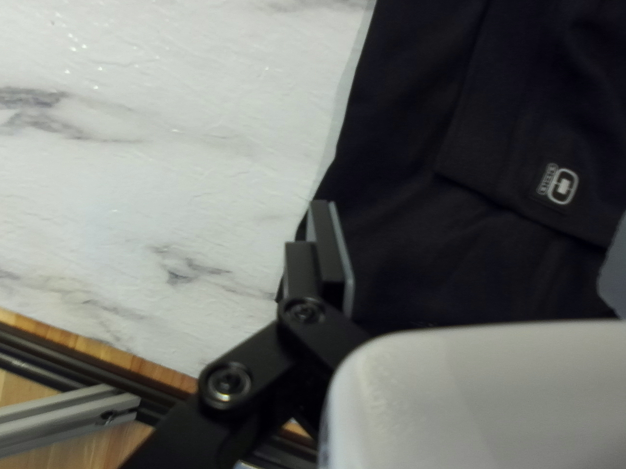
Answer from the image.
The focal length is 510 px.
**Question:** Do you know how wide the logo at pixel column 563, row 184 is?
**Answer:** 0.016 m, roughly.

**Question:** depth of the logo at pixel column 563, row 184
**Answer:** 0.232 m.

